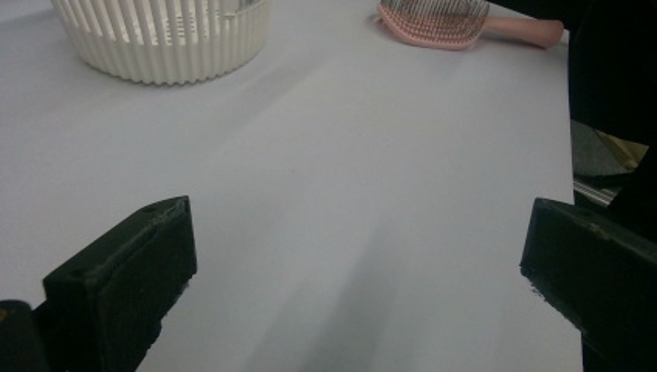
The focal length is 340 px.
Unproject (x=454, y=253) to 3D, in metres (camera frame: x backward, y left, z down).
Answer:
(-0.187, -0.070, 0.037)

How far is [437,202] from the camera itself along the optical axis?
8.27 inches

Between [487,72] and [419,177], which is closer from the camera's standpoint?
[419,177]

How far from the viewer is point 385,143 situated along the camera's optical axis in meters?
0.237

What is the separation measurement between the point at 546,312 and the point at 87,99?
0.960 ft

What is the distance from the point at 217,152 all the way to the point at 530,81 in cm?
32.3

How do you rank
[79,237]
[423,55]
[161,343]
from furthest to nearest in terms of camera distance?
1. [423,55]
2. [79,237]
3. [161,343]

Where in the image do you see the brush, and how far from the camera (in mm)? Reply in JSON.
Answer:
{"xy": [437, 19], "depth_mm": 376}

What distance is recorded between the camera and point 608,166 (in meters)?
1.360

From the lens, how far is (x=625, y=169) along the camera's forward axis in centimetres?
136.4

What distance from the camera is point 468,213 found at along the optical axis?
0.687 feet

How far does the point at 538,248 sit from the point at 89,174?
0.662 feet

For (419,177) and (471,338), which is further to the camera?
(419,177)

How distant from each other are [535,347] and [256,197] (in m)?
0.158

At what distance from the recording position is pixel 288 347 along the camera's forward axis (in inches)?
5.51

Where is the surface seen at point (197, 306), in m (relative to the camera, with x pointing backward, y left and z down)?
(-0.143, 0.056, 0.051)

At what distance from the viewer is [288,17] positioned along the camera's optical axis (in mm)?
336

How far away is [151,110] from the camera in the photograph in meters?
0.214
